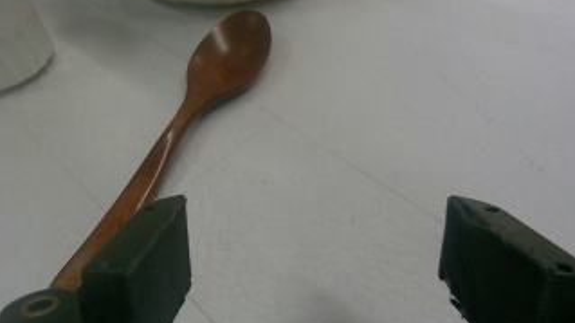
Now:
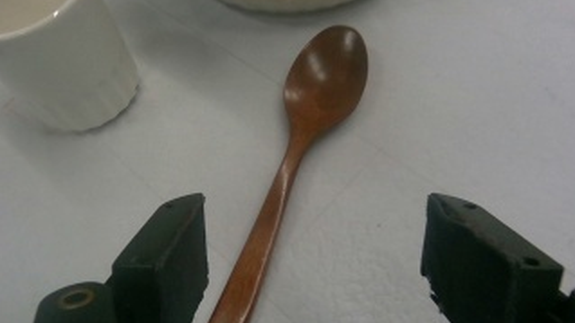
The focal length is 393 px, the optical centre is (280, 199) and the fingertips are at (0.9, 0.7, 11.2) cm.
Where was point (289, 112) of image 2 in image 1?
[189, 79]
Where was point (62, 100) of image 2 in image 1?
out of view
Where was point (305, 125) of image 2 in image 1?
[202, 89]
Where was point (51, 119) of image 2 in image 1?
out of view
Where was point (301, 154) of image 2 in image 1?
[194, 113]
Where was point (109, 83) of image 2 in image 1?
[12, 42]
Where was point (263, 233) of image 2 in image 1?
[142, 182]
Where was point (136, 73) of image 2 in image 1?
[49, 45]
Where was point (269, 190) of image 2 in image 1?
[155, 143]
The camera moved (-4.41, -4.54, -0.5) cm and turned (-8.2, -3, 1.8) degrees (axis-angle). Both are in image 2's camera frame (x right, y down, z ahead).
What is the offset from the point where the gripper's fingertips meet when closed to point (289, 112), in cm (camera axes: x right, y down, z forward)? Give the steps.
Same point in image 1: (189, 79)
Lens distortion: small
With the camera's turn undone = (189, 79) rotated by (8.2, 3, -1.8) degrees = (201, 19)
Shift in y = 19 − 112 = -93 px
Pixels from centre = 19 − 199 = -180 px
Depth = (focal length × move down − pixels from centre × move ahead) ÷ shift = (393 × (-4.54) − (-180) × (-0.5)) ÷ (-93) = (-1784.22 − 90) ÷ (-93) = -1874.22 ÷ (-93) = 20.2 cm
Right of the camera = (x − centre x) × depth ÷ focal length = (289 − 280) × 20.2 ÷ 393 = 0.5 cm
Down from the camera = (y − centre y) × depth ÷ focal length = (112 − 199) × 20.2 ÷ 393 = -4.5 cm
Offset = (right, down, depth) − fingertips = (0.5, -4.5, 20.2) − (0.9, 0.7, 11.2) = (-0.4, -5.2, 9.0) cm
Between the fingers? no
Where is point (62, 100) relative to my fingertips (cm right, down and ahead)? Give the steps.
Same point in image 1: out of view, so can't triangulate
Depth ≈ 19.2 cm
Right of the camera ≈ -10.8 cm
Down from the camera ≈ -4.9 cm
Offset = (right, down, depth) − fingertips = (-10.8, -4.9, 19.2) − (0.9, 0.7, 11.2) = (-11.7, -5.6, 8.0) cm
Between the fingers? no
